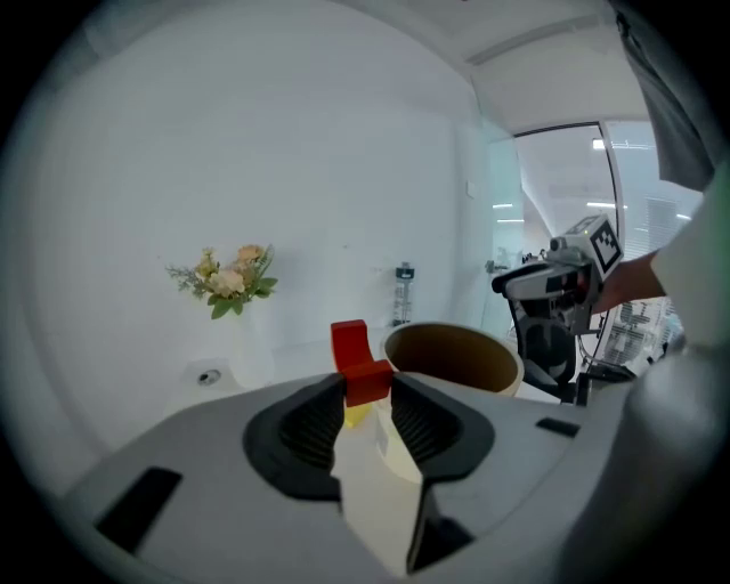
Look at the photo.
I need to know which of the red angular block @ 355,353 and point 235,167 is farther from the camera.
Point 235,167
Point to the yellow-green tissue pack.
No yellow-green tissue pack visible
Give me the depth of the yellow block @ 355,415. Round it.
~27 cm
